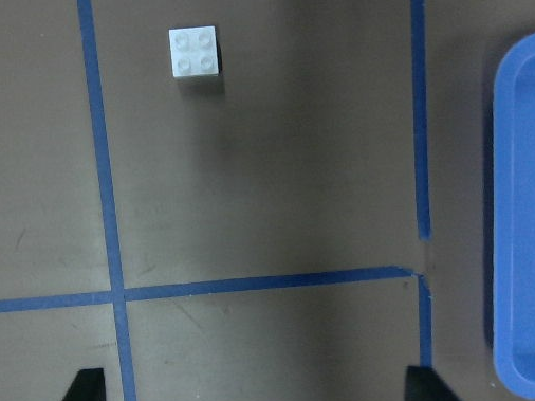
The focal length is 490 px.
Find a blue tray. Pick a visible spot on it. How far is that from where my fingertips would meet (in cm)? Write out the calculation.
Where the fingertips would meet: pixel (257, 372), depth ≈ 16.0 cm
Blue tray: pixel (526, 77), depth ≈ 34.8 cm
Ahead = object depth − fingertip depth = 34.8 − 16.0 = 18.8 cm
Right of the fingertips ≈ 20.6 cm
Down from the fingertips ≈ -14.1 cm
Total distance = √(ahead² + right² + down²) = √(18.8² + 20.6² + (-14.1)²) = 31.3 cm
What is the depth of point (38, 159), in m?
0.357
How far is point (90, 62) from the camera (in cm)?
34.9
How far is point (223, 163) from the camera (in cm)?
35.9
